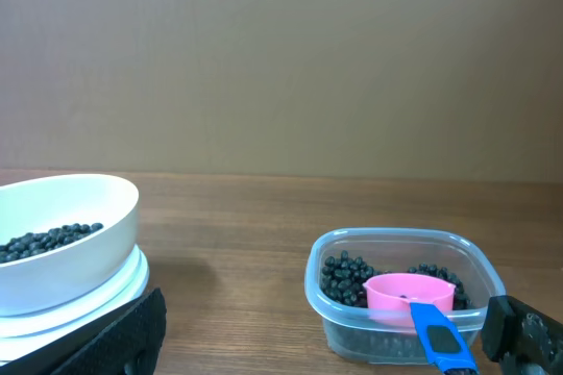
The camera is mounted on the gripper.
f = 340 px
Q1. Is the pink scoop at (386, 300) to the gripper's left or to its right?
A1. right

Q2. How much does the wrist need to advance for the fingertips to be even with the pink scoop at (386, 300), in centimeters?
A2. ~13.4 centimeters

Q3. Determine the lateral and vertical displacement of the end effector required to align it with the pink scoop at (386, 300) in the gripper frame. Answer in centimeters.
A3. right by 4.3 centimeters, then down by 12.1 centimeters

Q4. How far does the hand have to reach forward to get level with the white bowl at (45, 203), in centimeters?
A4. ~24.5 centimeters

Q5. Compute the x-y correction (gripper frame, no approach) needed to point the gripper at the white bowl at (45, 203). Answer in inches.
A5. left by 12.1 inches, then down by 3.7 inches

